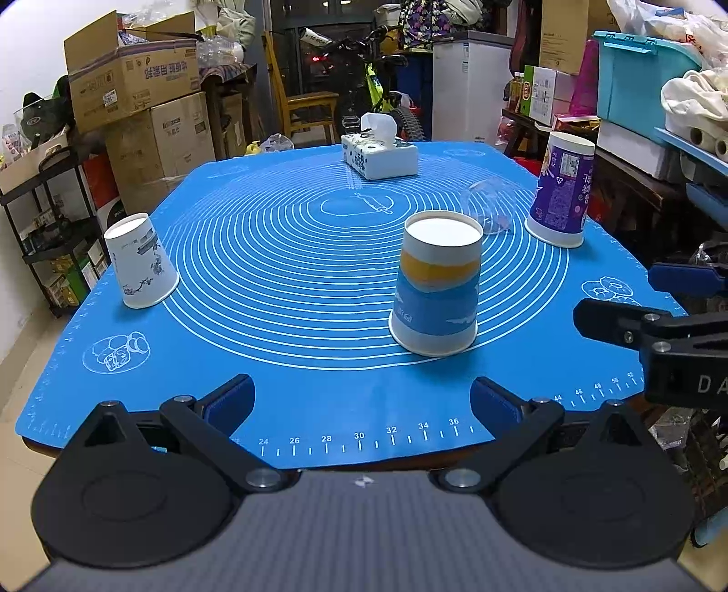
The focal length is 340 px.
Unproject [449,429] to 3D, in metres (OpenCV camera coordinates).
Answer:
(0.051, 0.081, 0.193)

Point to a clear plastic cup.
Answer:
(488, 206)

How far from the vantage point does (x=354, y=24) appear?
2.36m

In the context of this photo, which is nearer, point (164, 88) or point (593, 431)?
point (593, 431)

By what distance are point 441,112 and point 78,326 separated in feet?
6.69

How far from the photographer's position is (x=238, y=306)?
0.29m

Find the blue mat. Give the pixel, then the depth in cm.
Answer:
[282,337], 26.0 cm

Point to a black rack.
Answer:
(55, 237)

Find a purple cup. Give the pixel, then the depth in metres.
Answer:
(562, 190), 0.321 metres

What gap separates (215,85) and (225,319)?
4.427ft

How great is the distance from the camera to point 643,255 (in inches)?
27.27

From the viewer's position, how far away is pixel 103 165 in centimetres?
87.4

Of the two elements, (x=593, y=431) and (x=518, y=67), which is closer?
(x=593, y=431)

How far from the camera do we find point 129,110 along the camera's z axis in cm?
70.8

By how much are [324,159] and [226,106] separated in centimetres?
118.8

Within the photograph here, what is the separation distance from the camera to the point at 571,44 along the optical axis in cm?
74.6

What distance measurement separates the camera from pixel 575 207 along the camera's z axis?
0.33 meters

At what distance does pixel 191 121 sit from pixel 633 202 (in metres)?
1.45

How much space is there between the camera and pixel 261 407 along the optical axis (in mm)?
210

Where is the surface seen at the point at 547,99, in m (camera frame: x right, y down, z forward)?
(0.627, -0.683, 0.913)

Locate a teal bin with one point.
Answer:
(646, 78)

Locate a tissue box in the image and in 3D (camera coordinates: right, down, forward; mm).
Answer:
(380,153), at (22, -221, 492)

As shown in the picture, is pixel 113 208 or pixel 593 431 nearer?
pixel 593 431
